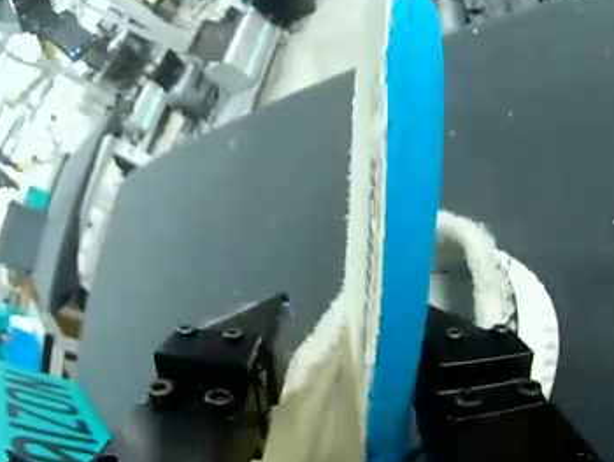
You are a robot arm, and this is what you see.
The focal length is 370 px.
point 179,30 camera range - 177 cm
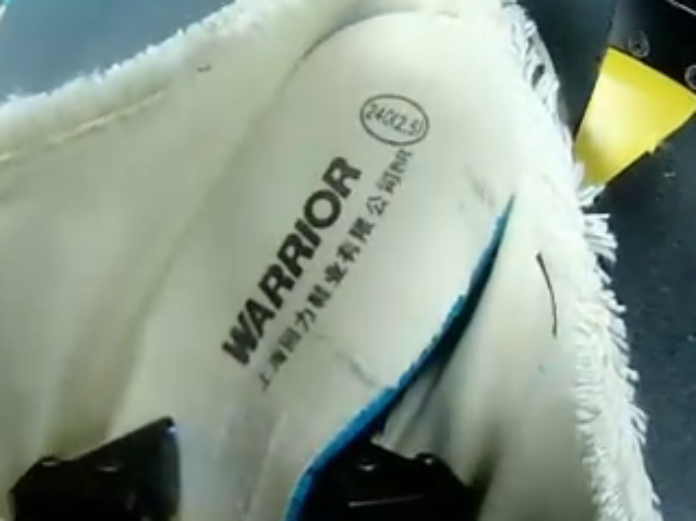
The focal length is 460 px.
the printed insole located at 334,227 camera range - 10 cm
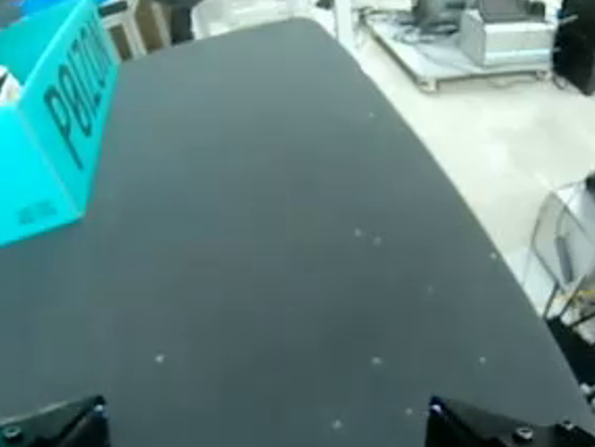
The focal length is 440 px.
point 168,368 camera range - 31 cm
